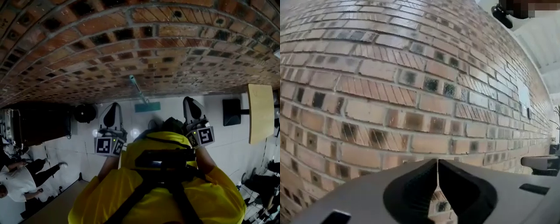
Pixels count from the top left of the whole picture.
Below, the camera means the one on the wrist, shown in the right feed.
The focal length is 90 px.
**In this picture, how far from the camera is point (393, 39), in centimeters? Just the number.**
27.5

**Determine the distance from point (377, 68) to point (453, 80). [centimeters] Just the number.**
24.9

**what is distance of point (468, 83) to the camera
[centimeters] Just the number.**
31.4

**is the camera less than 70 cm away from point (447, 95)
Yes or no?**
yes

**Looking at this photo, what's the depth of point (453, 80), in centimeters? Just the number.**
30.1

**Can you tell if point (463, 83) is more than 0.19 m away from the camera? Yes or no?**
yes

